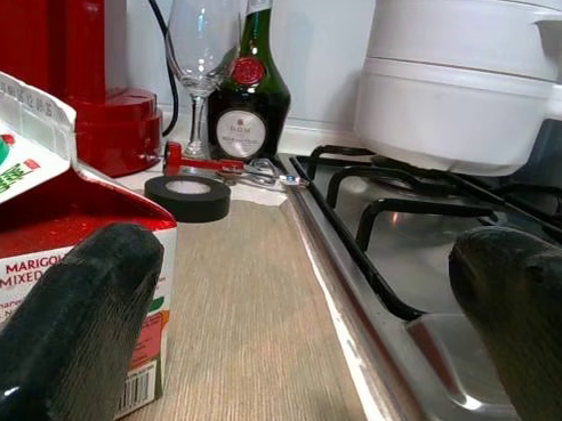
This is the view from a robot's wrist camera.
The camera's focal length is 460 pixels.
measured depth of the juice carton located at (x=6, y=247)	0.117m
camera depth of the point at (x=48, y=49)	0.384m
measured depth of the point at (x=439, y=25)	0.412m
